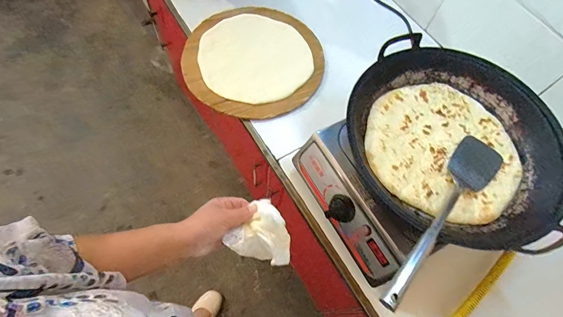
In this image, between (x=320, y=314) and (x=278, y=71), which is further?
(x=320, y=314)

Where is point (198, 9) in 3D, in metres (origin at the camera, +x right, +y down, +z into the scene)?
(-0.270, -0.485, 1.038)

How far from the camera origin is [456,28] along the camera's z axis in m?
0.854

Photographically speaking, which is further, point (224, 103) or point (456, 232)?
point (224, 103)

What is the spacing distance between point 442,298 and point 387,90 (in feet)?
1.301

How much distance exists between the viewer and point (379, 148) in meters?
0.561

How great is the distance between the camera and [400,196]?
1.750 ft

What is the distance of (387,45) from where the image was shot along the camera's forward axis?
1.934 ft

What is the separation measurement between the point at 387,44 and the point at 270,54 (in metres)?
0.324

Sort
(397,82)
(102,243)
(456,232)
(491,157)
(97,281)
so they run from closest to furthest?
(97,281), (102,243), (456,232), (491,157), (397,82)

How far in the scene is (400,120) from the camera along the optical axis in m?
0.588

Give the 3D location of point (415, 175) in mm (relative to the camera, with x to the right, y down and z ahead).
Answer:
(225, 28, 541)

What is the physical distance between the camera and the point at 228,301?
128.7 cm

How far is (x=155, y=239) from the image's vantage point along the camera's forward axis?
433mm

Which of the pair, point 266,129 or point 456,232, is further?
point 266,129

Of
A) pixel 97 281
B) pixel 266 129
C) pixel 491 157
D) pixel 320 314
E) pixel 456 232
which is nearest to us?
pixel 97 281

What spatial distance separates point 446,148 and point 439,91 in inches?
5.01

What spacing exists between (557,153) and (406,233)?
11.80 inches

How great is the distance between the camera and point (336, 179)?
0.609m

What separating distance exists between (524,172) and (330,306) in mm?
921

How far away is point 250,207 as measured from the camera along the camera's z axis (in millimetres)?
499

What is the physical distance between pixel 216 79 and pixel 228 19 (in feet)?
0.694

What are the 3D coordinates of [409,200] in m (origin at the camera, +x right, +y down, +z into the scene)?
(0.210, 0.069, 0.529)
